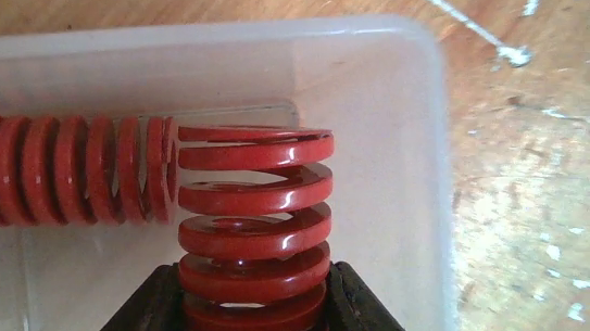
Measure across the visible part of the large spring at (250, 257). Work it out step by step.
True span ≈ 2.7 cm
Edge pixels: (183, 257), (328, 257)
Span in the image = 328 - 183 = 145 px
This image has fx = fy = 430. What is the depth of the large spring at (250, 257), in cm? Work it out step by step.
Depth = focal length × true span / span in the image = 430 × 2.7 / 145 = 8.0 cm
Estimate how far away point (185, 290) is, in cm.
7.9
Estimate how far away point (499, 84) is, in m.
0.143
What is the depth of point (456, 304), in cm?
14.4
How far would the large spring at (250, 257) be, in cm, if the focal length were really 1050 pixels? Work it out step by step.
Depth = focal length × true span / span in the image = 1050 × 2.7 / 145 = 19.6 cm
